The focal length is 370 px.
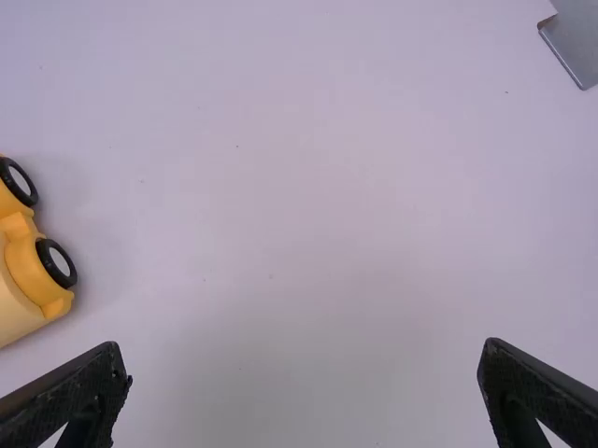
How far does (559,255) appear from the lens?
0.780 feet

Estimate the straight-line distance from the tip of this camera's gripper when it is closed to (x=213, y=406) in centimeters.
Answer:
11.5

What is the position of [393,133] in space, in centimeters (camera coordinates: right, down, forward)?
(6.1, -6.3, 24.0)

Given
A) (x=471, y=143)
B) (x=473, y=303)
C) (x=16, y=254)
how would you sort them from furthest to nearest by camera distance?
1. (x=471, y=143)
2. (x=473, y=303)
3. (x=16, y=254)

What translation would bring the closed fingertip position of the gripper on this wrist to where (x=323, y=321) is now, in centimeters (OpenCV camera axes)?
(1.2, 1.7, 10.9)

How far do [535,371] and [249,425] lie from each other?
0.152 m

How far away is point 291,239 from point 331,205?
3.2cm

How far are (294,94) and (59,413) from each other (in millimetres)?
210

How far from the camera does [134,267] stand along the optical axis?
0.641ft

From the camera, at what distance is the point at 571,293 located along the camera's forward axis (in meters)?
0.233

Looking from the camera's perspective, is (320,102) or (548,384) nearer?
(548,384)

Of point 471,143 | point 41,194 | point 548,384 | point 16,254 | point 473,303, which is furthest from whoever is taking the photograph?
point 471,143

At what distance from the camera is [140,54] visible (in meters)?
0.226

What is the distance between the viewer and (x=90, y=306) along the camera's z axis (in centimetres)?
18.7

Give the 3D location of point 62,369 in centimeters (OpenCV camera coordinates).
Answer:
(-5.0, 3.0, 7.7)

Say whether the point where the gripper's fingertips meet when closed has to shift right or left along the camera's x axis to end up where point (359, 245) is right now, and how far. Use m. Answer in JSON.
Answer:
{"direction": "right", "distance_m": 0.034}

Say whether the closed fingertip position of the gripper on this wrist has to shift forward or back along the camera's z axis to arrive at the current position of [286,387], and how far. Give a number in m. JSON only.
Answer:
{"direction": "forward", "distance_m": 0.098}

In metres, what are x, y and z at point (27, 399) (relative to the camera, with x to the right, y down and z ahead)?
(-0.049, 0.031, 0.065)

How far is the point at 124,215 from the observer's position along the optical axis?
7.93 inches

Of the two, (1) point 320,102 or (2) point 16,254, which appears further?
(1) point 320,102

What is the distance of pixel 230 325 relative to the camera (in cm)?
19.6

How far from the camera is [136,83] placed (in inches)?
8.71

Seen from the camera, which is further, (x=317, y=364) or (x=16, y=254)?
(x=317, y=364)

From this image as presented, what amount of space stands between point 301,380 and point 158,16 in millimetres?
240

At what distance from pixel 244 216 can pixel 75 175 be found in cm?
9.6

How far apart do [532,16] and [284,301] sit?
296 millimetres

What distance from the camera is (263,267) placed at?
20.6 cm
